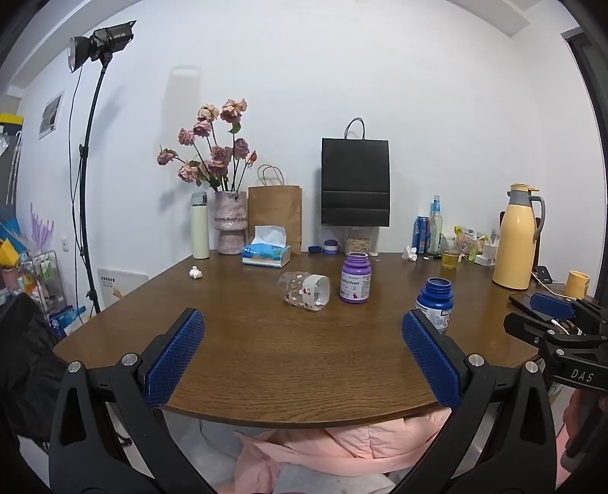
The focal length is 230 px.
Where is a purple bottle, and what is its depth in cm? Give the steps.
Pixel: (355, 279)
Edges: (353, 303), (358, 252)
Apparent size = √((358 − 353)² + (303 − 252)²) = 51 px
True size ≈ 10.9 cm
Depth = focal length × true size / apparent size = 230 × 10.9 / 51 = 49.2 cm
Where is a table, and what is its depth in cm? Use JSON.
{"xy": [266, 361], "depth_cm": 28.1}
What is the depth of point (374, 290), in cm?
55.1
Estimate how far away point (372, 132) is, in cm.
88.9
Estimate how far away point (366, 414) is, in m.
0.19
